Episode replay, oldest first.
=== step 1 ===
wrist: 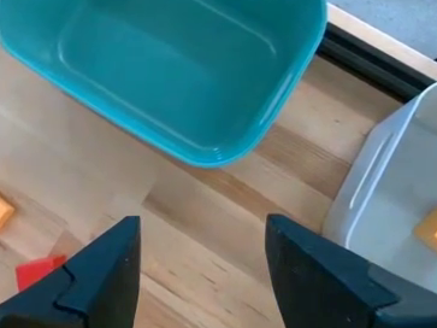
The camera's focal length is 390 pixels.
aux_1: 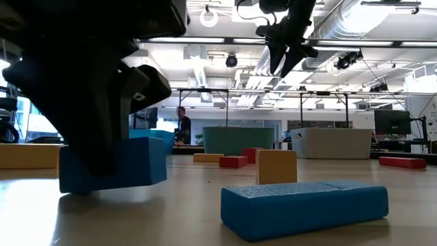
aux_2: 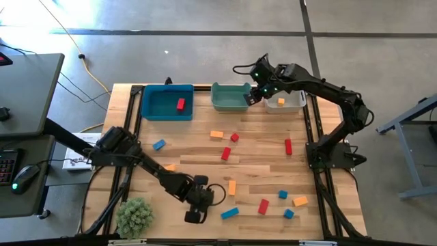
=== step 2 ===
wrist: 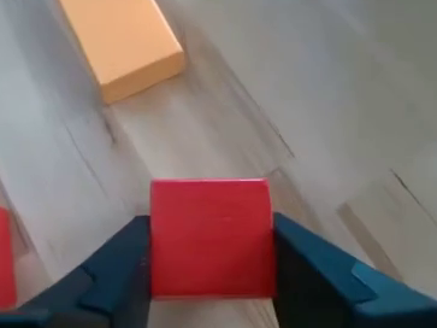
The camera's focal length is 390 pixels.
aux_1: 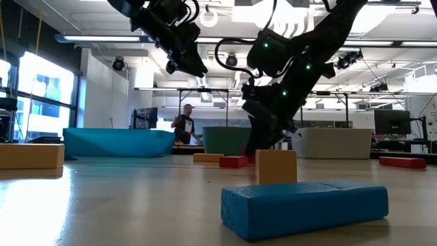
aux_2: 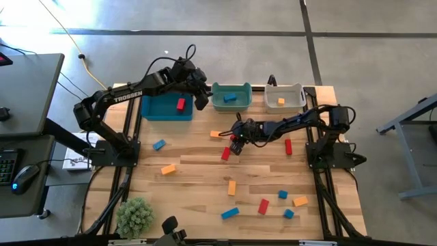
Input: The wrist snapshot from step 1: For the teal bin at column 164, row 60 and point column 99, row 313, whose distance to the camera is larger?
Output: the teal bin at column 164, row 60
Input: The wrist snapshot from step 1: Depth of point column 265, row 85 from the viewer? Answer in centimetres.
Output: 33.0 cm
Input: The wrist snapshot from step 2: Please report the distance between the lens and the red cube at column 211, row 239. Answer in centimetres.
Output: 9.6 cm
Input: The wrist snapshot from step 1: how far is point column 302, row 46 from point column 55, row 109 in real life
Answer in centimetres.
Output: 21.1 cm
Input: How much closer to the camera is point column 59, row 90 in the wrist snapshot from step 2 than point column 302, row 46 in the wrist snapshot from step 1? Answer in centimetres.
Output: 15.0 cm
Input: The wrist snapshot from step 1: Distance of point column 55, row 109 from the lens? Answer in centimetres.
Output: 33.0 cm
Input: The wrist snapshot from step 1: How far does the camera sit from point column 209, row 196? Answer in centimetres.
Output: 33.1 cm
